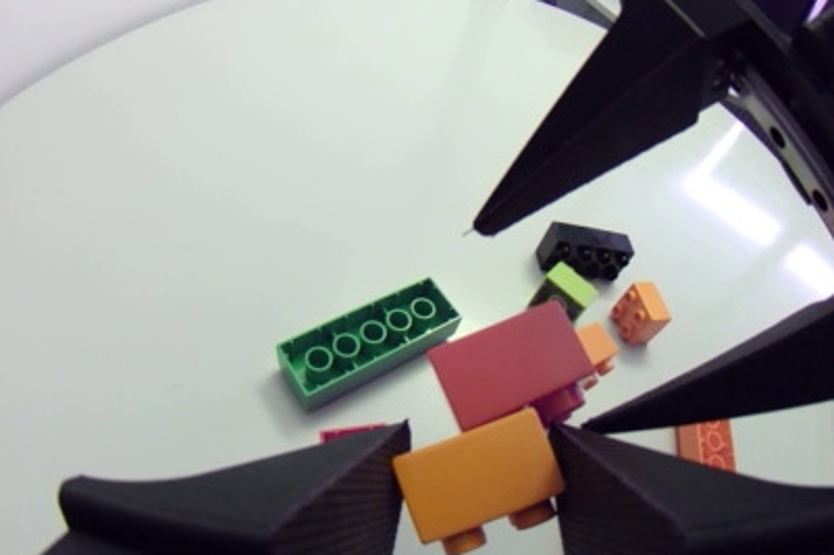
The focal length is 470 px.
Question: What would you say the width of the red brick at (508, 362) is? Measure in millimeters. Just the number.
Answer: 18

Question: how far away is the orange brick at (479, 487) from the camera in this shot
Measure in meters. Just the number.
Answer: 0.089

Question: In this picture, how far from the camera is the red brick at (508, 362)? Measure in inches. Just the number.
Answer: 3.9

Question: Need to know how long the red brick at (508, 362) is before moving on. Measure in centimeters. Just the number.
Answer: 3.0

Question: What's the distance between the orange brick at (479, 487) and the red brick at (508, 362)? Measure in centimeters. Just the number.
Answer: 2.7

